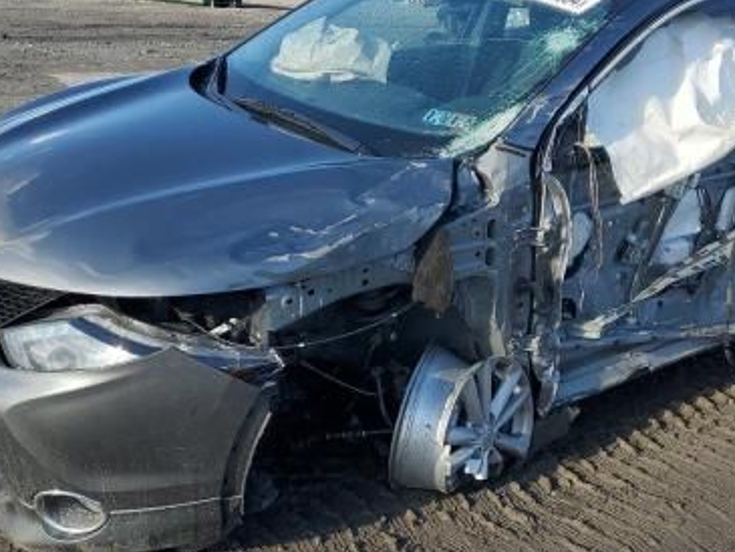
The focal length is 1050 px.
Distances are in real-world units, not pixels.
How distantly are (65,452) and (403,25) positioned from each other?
217cm

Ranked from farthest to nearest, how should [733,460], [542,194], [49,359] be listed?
[733,460] → [542,194] → [49,359]

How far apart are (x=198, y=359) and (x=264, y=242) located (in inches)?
14.1

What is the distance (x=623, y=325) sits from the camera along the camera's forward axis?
3.80m

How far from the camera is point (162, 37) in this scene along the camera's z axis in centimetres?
2139

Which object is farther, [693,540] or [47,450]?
[693,540]

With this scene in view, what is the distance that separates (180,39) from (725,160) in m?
18.2

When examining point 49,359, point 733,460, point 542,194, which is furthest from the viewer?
point 733,460

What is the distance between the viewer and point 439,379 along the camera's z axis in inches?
128

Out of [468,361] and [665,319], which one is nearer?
[468,361]

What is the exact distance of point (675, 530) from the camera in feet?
11.4

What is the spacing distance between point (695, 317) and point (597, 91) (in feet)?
3.55

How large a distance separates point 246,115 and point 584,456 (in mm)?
1768

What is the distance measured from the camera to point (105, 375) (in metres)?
2.68

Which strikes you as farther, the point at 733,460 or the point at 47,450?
the point at 733,460

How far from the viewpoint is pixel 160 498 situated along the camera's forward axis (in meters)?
2.85

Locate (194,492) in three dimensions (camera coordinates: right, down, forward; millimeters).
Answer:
(-470, 590, 2873)

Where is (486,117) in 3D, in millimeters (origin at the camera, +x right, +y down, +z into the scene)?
(394, -524, 3456)

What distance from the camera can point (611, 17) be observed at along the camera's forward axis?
363 centimetres

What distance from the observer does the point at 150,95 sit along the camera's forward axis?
3.96m

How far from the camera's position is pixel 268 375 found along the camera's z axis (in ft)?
9.22

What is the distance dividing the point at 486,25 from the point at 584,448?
1640 mm

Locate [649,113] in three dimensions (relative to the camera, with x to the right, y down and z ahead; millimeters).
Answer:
(1015, -584, 3725)
